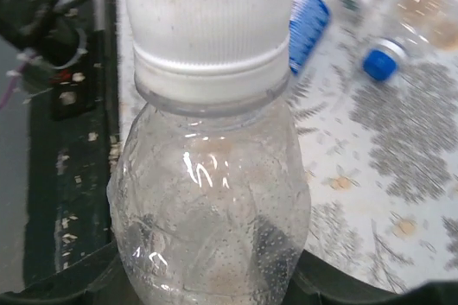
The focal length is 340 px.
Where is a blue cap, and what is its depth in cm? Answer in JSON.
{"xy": [379, 66], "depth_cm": 29.3}
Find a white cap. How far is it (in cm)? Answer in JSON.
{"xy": [211, 27], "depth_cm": 6.2}
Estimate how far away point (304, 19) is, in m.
0.312
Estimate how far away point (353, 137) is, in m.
0.312
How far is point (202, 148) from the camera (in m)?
0.075
